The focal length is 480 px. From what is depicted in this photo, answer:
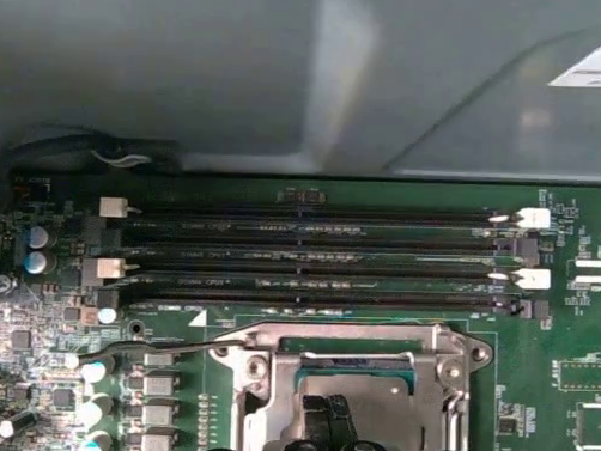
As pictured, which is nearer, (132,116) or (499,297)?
(132,116)

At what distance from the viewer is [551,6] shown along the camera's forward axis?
2.18 inches

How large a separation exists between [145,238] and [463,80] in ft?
0.417

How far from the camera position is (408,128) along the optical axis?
0.114 m

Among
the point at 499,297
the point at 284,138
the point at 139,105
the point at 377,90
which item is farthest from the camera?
the point at 499,297

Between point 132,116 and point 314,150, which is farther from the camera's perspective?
point 314,150

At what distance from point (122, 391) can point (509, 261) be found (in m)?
0.148

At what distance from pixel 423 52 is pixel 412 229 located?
0.110 meters

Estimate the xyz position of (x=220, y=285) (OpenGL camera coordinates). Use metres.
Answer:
(-0.029, -0.022, -0.173)

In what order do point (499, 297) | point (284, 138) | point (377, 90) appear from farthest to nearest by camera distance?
point (499, 297) > point (284, 138) > point (377, 90)

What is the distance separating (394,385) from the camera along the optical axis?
0.546 feet

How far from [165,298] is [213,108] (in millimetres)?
89

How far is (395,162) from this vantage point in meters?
0.152

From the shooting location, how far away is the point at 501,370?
0.176 meters

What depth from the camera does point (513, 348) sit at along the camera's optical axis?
0.578ft

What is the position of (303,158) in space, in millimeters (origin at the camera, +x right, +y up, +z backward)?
(1, 22, -155)

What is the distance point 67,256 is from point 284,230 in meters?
0.081

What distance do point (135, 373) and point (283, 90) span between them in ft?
0.414

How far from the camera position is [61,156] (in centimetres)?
16.0

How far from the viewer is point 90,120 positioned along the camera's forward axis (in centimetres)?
12.3

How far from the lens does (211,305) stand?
6.84 inches

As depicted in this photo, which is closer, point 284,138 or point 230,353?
point 284,138

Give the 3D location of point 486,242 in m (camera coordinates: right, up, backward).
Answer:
(0.067, -0.006, -0.173)
